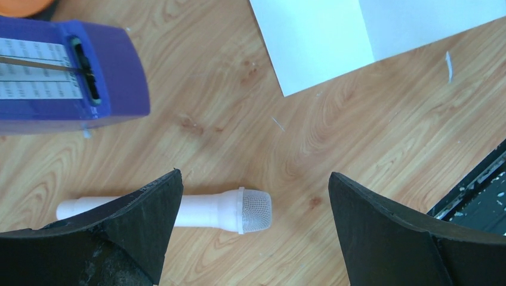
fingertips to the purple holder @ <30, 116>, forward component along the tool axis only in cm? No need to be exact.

4 centimeters

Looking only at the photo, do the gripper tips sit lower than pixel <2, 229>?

No

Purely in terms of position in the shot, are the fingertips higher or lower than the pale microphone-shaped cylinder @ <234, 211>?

Higher

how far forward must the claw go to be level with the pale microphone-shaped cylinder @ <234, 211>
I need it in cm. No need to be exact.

3 centimeters

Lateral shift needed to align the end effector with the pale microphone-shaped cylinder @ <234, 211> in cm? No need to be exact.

Left: 2 centimeters

